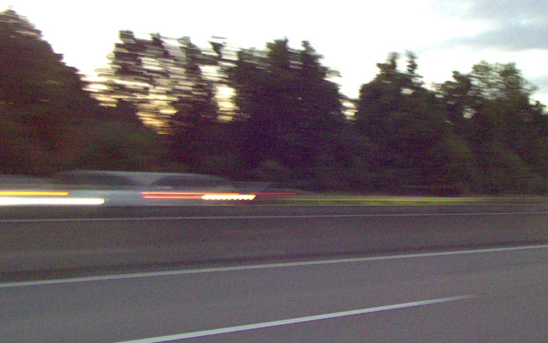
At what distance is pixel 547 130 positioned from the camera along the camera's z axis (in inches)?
2284

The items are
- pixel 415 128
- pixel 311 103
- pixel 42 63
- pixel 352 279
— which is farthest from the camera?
pixel 415 128

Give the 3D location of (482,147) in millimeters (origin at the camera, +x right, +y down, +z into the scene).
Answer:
(24795, -2752, 56118)

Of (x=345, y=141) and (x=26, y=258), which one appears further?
(x=345, y=141)

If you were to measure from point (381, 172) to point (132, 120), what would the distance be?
2201cm

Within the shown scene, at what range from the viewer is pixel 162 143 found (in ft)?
117

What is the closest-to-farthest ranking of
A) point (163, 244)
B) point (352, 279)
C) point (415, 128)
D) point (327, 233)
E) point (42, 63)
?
point (352, 279) < point (163, 244) < point (327, 233) < point (42, 63) < point (415, 128)

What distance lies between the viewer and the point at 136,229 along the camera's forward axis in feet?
28.8

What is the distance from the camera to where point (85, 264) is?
27.1 feet

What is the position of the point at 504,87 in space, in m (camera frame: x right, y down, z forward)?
(26.88, -9.45, 54.94)

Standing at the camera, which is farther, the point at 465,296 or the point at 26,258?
the point at 26,258

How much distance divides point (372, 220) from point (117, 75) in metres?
31.4

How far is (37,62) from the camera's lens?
105 feet

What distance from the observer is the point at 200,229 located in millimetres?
9294

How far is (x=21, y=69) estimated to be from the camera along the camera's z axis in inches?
1232

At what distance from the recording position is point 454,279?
307 inches

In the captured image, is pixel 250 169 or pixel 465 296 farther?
pixel 250 169

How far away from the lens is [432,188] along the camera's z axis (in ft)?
148

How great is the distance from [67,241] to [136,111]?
101 ft

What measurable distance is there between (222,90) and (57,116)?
12.9 m

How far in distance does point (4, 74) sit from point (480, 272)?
100.0 feet

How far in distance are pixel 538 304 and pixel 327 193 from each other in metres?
28.6

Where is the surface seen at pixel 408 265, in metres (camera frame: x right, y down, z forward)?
(2.63, 1.75, 9.23)
